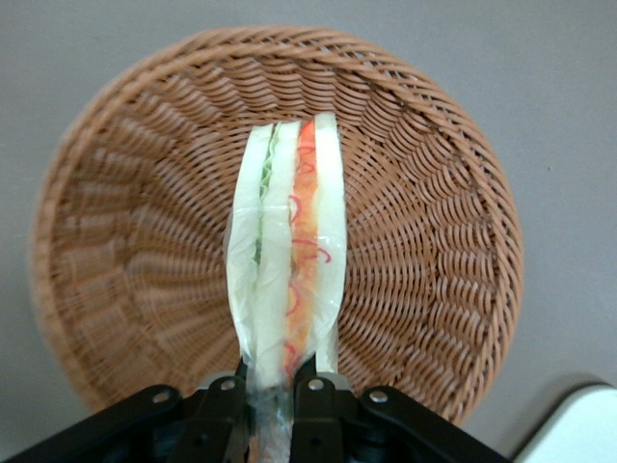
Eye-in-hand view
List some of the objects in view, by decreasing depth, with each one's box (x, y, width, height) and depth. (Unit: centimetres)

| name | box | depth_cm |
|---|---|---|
| white plastic object | [515, 385, 102, 78] | 29.8 |
| brown wicker basket | [33, 27, 490, 395] | 25.6 |

